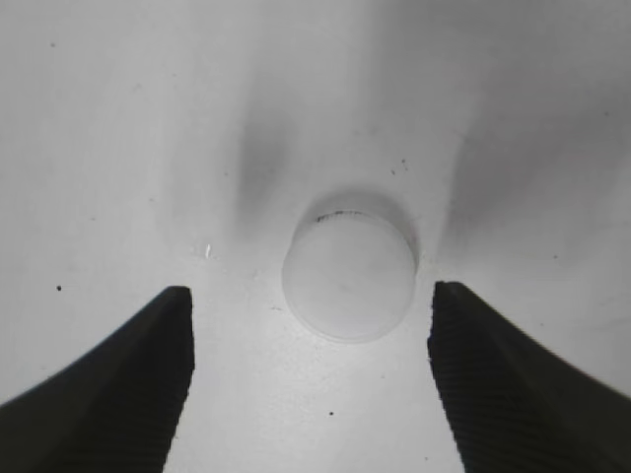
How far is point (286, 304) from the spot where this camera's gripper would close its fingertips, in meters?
0.040

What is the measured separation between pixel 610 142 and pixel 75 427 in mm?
135

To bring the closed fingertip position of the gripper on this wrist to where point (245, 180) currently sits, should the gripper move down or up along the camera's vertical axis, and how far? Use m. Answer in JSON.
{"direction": "up", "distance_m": 0.037}

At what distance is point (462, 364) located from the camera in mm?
100

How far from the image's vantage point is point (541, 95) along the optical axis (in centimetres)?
12.7

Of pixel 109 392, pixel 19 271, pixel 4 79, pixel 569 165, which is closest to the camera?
pixel 109 392

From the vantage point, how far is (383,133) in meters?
0.137

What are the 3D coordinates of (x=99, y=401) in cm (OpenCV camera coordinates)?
(-3.2, 2.7, 7.2)

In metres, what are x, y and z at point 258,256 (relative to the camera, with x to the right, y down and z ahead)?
(-0.019, 0.012, 0.156)

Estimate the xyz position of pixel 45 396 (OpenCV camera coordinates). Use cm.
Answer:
(-4.1, 2.7, 7.4)

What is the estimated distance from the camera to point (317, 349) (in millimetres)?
162

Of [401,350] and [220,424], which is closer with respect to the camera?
[401,350]

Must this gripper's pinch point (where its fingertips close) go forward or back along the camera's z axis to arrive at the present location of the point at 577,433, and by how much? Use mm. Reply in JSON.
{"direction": "back", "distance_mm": 58}

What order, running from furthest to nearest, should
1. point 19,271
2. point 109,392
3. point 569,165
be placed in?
1. point 19,271
2. point 569,165
3. point 109,392

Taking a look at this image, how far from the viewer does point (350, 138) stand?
13.9 cm

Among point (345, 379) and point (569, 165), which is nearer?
point (569, 165)

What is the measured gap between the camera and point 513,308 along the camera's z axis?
0.146 metres

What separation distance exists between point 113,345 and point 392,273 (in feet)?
0.282

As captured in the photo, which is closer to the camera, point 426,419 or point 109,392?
point 109,392

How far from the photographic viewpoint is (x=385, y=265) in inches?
5.88

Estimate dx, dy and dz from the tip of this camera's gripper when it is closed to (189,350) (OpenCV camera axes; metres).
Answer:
(-0.030, 0.007, -0.003)

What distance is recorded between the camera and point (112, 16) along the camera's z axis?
0.463ft

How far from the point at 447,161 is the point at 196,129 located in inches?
2.94

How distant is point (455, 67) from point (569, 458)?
0.098 meters

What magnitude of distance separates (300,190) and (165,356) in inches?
2.55

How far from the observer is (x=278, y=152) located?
14.4 centimetres
